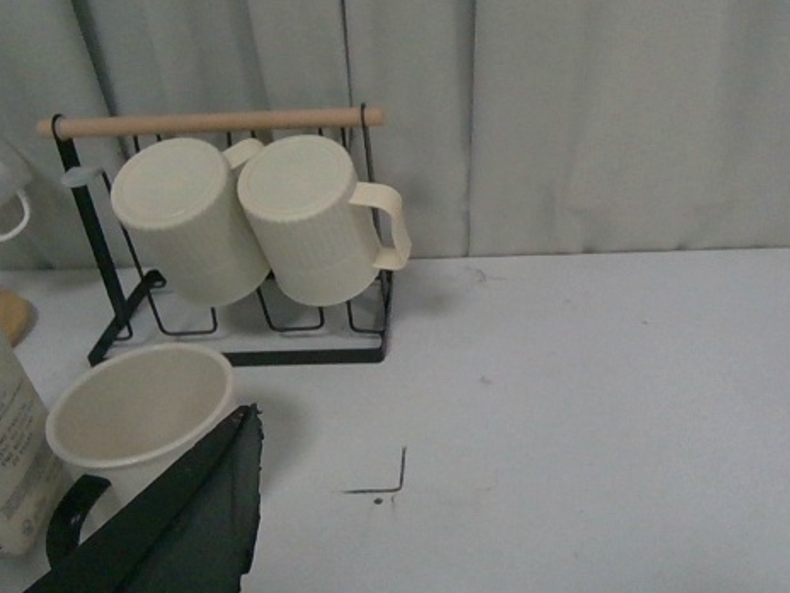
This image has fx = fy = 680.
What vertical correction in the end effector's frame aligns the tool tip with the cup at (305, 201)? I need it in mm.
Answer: down 112
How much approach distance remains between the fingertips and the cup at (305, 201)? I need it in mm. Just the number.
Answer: 307
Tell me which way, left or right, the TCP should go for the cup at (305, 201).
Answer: left
